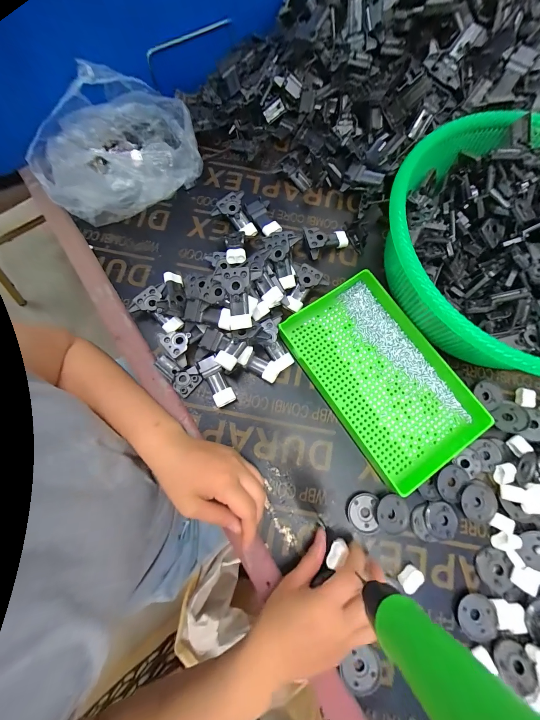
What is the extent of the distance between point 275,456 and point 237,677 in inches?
7.75

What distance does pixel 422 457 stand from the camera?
334 mm

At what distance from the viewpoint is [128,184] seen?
1.257 ft

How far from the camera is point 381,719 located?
280 mm

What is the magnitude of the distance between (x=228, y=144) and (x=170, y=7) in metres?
0.158

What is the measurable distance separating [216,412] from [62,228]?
361 mm

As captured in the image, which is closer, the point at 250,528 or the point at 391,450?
the point at 250,528

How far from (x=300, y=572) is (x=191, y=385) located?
0.246m

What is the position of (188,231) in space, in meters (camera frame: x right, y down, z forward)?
(-0.129, -0.203, 0.427)

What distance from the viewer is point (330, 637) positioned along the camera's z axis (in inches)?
9.66

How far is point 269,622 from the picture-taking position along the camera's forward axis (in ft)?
0.869

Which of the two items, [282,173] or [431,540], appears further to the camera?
[282,173]

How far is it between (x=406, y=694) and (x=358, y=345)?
38.2 cm

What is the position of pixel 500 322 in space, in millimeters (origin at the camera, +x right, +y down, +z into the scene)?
(282, -46, 331)

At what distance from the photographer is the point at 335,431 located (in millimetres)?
351

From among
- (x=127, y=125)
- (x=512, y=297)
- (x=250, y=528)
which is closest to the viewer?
(x=250, y=528)

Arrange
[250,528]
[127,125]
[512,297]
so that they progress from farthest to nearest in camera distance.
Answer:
[127,125]
[512,297]
[250,528]

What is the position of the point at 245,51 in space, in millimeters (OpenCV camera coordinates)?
(-42, -522, 459)

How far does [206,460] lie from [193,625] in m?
0.488

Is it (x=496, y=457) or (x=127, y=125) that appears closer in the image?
(x=496, y=457)

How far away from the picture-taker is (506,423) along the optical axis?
0.352 metres

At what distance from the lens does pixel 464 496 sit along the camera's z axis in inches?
12.88

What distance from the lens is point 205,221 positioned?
0.424m
